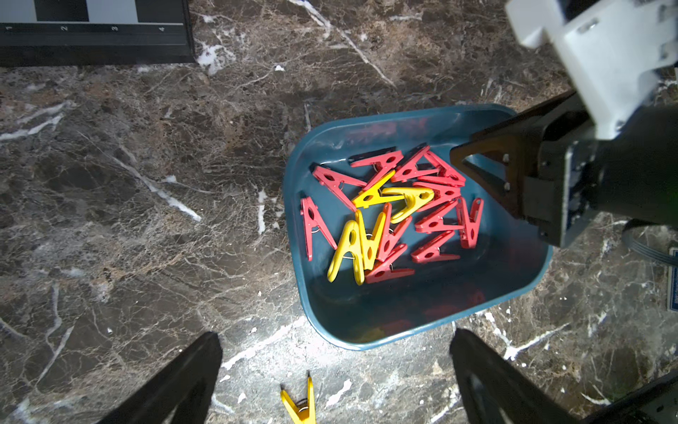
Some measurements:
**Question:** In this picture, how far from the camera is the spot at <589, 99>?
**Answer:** 12.1cm

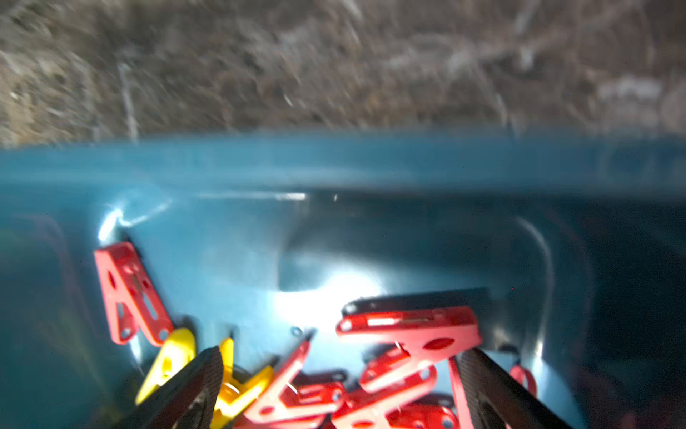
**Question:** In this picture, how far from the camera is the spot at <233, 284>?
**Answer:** 12.2cm

